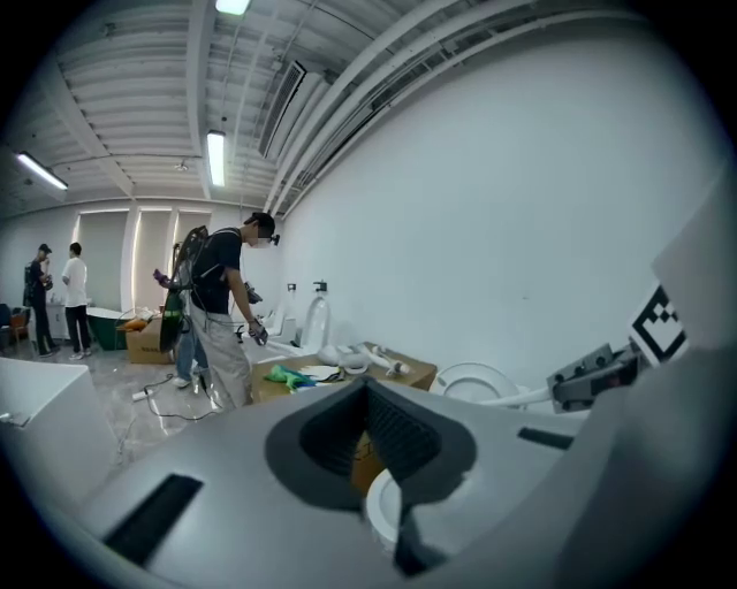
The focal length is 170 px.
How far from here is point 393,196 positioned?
1.100 meters

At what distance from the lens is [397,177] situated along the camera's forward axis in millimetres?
1066

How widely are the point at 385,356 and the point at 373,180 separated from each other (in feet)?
4.321

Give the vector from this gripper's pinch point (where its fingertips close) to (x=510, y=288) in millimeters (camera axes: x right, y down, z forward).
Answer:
(584, -84, 491)

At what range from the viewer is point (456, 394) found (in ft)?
1.809

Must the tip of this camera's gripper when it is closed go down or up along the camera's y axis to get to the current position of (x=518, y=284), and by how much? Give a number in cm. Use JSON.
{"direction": "up", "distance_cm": 9.7}

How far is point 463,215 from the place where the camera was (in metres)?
0.748

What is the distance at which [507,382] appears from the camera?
1.406ft

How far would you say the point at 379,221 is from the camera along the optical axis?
120.4cm

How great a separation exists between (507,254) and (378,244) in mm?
814

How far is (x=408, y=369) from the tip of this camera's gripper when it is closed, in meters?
0.768

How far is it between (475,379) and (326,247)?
173.6cm

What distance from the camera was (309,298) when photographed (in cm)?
216.9

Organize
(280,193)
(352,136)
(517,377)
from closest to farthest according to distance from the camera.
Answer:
1. (517,377)
2. (352,136)
3. (280,193)

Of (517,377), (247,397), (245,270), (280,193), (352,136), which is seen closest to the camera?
(517,377)

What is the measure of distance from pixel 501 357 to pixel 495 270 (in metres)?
0.373

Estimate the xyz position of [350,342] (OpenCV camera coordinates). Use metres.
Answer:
(-0.142, 0.401, 1.458)

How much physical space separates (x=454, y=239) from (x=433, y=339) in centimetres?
52.8

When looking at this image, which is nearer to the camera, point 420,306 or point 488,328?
point 488,328

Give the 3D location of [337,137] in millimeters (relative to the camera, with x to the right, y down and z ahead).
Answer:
(-300, -1628, 1414)

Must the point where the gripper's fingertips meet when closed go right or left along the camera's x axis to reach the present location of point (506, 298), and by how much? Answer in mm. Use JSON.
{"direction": "right", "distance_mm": 572}

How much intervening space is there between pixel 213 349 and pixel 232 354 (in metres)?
0.117

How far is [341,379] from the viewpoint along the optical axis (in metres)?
0.739

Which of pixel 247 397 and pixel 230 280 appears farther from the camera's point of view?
pixel 247 397

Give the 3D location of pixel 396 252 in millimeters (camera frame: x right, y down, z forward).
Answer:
(188, -275, 1085)

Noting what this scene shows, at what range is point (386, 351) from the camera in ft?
3.568

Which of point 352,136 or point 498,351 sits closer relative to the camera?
point 498,351
